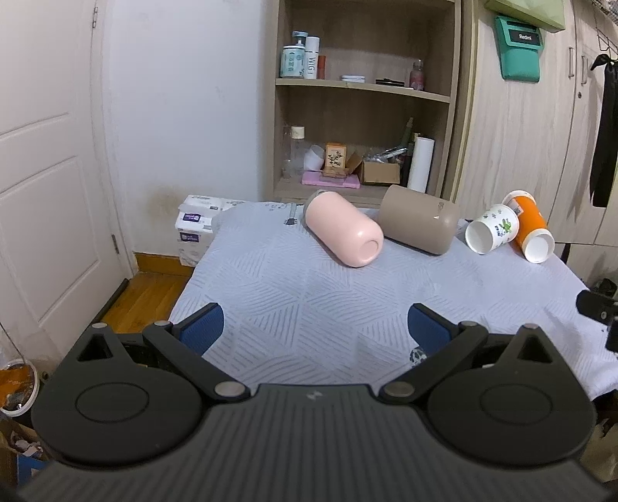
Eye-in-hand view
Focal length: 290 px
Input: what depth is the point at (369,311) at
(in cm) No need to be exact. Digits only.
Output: 28
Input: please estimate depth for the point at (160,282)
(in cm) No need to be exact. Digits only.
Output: 138
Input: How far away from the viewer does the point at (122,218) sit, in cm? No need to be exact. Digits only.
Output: 124
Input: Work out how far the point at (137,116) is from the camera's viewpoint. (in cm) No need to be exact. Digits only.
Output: 102
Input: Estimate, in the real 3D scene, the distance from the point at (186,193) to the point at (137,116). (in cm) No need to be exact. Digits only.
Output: 44
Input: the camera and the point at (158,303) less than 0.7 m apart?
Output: No
